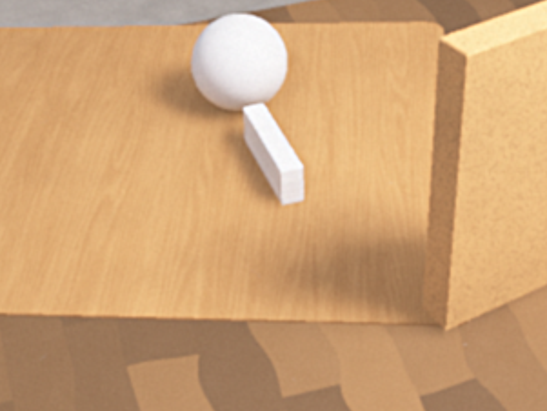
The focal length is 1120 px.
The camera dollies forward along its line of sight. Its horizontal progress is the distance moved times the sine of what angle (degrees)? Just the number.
54
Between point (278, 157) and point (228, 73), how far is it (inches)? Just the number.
3.4
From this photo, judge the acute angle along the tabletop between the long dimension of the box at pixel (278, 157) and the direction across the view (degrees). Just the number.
72
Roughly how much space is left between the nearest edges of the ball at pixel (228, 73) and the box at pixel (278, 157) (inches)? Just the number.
0.6
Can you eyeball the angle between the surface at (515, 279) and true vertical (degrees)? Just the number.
0
